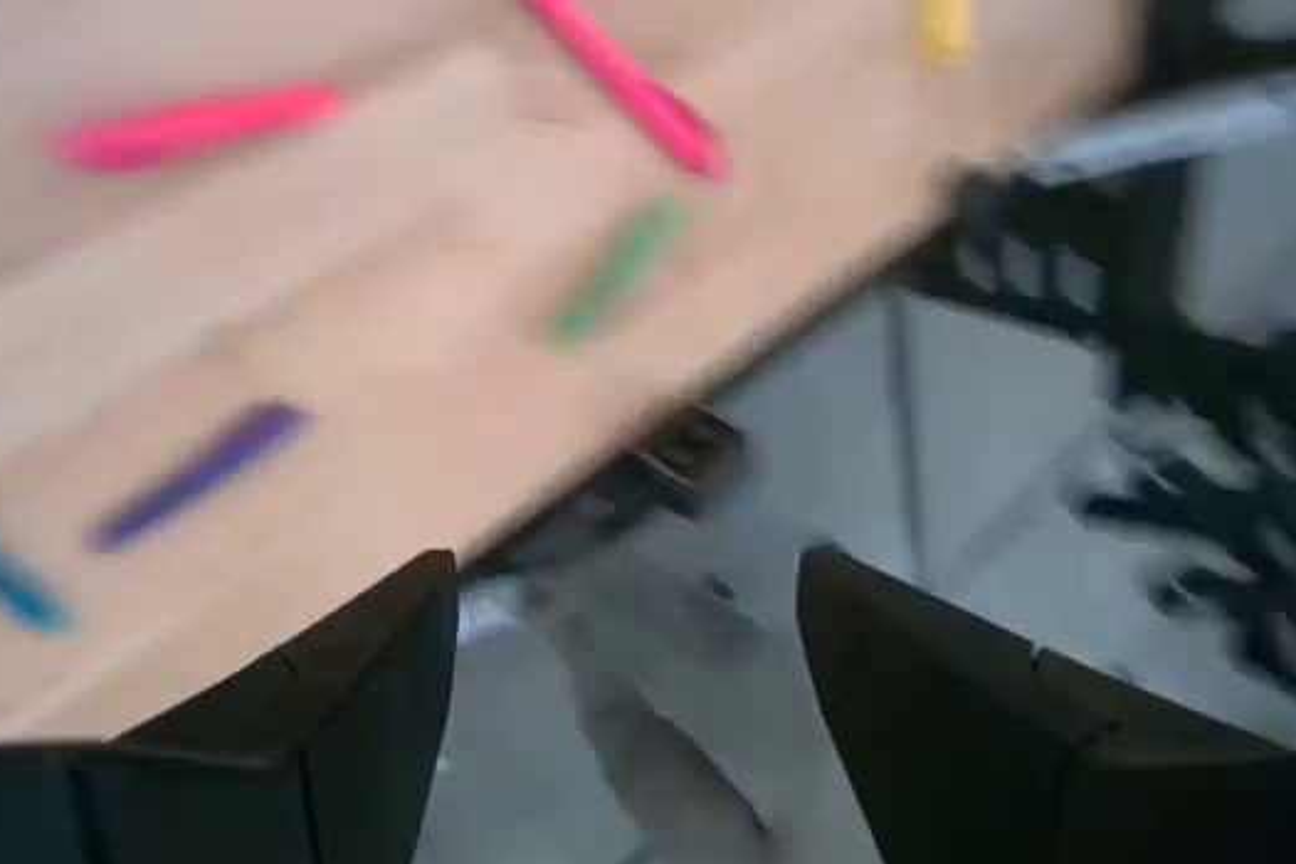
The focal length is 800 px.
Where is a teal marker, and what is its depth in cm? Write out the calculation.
Location: (650, 233)
Opposite edges: (563, 341), (677, 201)
Span in the image = √((677 − 563)² + (341 − 201)²) = 181 px
Real span ≈ 8.5 cm
Distance from the camera = focal length × real span / span in the image = 800 × 8.5 / 181 = 37.6 cm
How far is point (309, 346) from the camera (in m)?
0.308
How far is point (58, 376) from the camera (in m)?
0.266
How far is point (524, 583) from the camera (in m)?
0.395
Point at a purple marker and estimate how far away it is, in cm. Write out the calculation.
Location: (255, 435)
Opposite edges: (93, 543), (292, 410)
Span in the image = √((292 − 93)² + (543 − 410)²) = 239 px
Real span ≈ 8.7 cm
Distance from the camera = focal length × real span / span in the image = 800 × 8.7 / 239 = 29.1 cm
